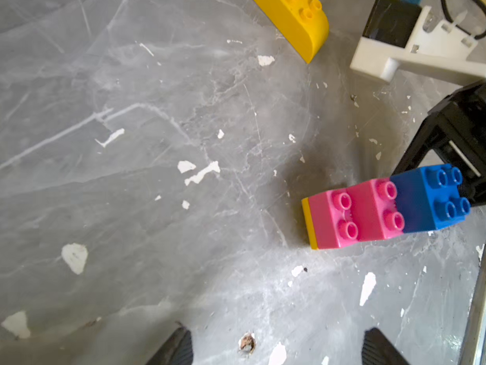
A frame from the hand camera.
> 0.06 m: is the blue brick at (432, 205) wider than that?
[a] No
[b] Yes
a
> how far away is the pink brick at (377, 218) from the camera in this shot
[a] 0.247 m
[b] 0.081 m
[c] 0.142 m
[d] 0.430 m
c
> What's the z-distance of the blue brick at (432, 205) from the camera?
[a] 0.092 m
[b] 0.134 m
b
> How far does the blue brick at (432, 205) sit from the pink brick at (377, 218)?
[a] 0.003 m
[b] 0.006 m
[c] 0.013 m
[d] 0.027 m
d
